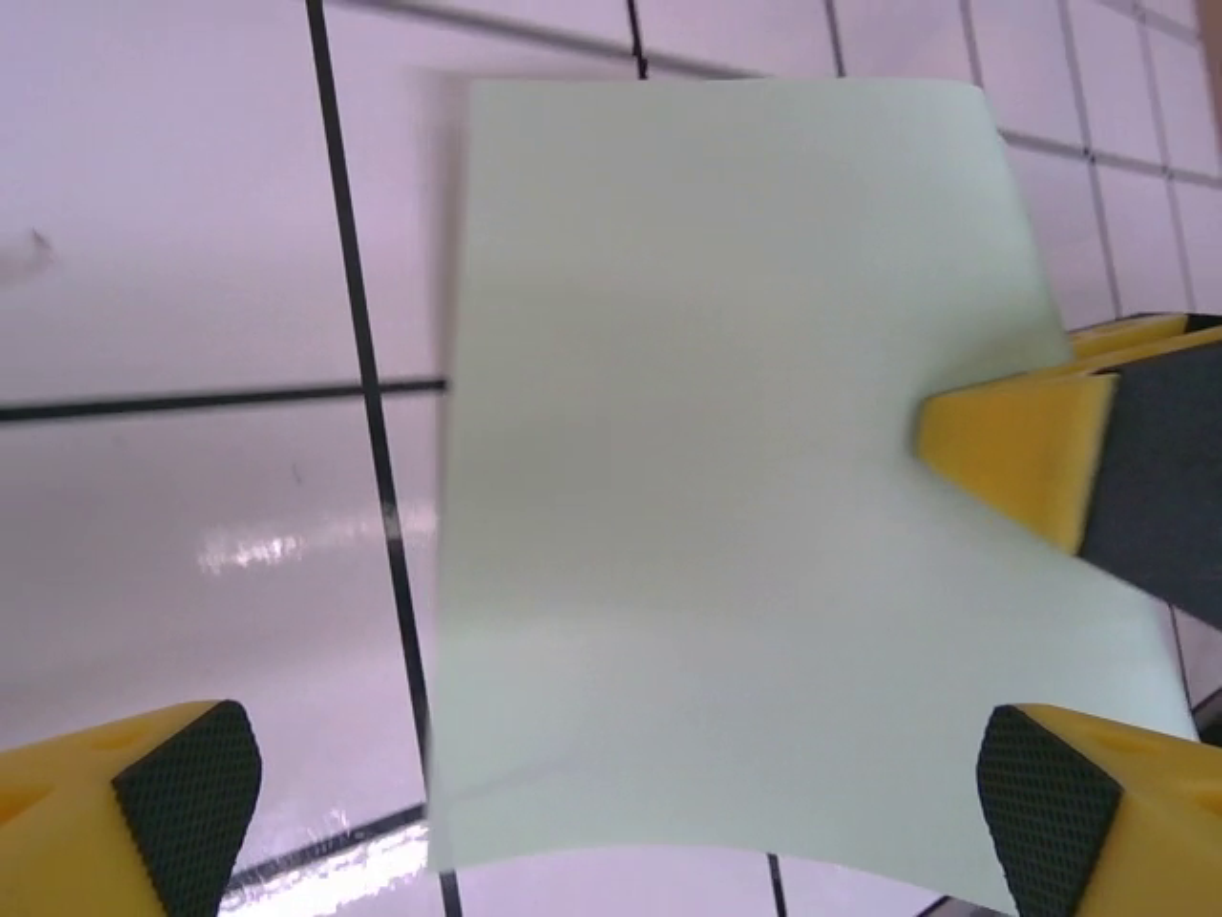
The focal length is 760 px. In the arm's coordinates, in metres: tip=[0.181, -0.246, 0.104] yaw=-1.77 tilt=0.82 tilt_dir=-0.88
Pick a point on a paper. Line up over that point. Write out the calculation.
Paper: at (732, 629)
Where the gripper would land: (377, 660)
Error right in the picture ≈ 0.081 m
Error up in the picture ≈ 0.006 m
Picture right, in the arm's axes = (cos(yaw), sin(yaw)) = (cos(-1.77), sin(-1.77)) = (-0.198, -0.980)
Picture up, in the arm's axes = (-sin(yaw), cos(yaw)) = (0.980, -0.198)
Move = error right * picture right + error up * picture up = 0.081 * (-0.198, -0.980) + 0.006 * (0.980, -0.198) = (-0.010, -0.081) m
Goal = tip + move = (0.181, -0.246) + (-0.010, -0.081) = (0.171, -0.327) m
Length of the move = sqrt((-0.010)^2 + (-0.081)^2) = 0.082 m
Lined up before the move (within 0.02 m)? 0.082 >= 0.02, so no
